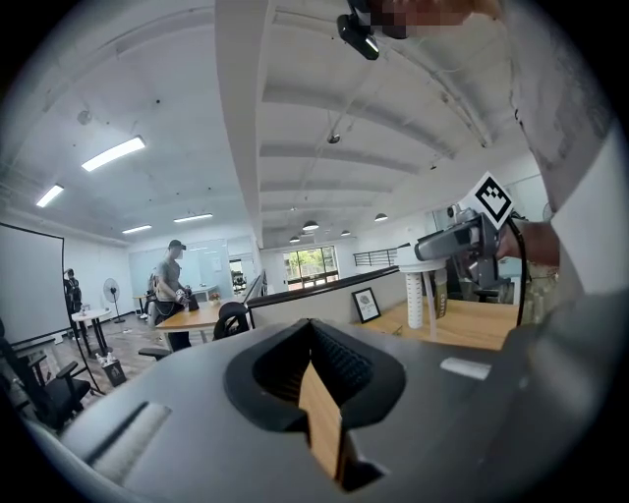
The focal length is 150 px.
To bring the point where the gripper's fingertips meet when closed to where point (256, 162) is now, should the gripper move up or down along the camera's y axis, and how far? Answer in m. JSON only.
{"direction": "up", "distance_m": 0.893}

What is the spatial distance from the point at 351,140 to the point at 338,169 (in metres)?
1.186

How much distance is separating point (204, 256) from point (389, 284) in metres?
5.734

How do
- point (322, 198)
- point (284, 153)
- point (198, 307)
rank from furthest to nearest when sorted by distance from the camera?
point (322, 198) → point (284, 153) → point (198, 307)

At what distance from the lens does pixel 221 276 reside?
4.779 metres

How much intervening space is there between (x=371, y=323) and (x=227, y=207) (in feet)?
19.222

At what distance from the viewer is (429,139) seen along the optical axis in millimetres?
2768

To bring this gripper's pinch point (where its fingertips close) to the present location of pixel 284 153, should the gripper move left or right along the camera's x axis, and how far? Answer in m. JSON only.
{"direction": "left", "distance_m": 0.657}

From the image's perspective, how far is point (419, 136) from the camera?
2.668 metres

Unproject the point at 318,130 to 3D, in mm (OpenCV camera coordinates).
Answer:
(171, -2659, 2784)

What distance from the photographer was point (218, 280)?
15.424 feet

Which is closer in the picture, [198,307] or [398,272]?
[398,272]

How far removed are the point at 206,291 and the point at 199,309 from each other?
9.447 feet

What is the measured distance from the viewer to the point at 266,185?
451.1 cm

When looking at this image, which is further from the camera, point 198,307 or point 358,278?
point 198,307

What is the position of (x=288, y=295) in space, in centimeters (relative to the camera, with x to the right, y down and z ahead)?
(-13.6, 27.6, 85.2)

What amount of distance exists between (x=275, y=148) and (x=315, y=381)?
13.359 feet

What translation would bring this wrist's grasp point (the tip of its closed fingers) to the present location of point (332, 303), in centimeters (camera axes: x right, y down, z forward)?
(12.5, 28.4, 77.3)

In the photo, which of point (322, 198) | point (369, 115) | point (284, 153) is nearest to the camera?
point (369, 115)

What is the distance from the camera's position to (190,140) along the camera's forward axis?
2.051 meters

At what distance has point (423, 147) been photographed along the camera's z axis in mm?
3387

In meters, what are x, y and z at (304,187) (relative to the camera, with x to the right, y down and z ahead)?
(-0.247, -2.151, 4.909)

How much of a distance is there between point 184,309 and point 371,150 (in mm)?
5474

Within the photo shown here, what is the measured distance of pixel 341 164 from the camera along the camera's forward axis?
4.132 meters

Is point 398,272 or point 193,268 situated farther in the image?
point 193,268

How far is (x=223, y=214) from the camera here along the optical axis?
5174mm

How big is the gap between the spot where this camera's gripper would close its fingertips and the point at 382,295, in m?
1.076
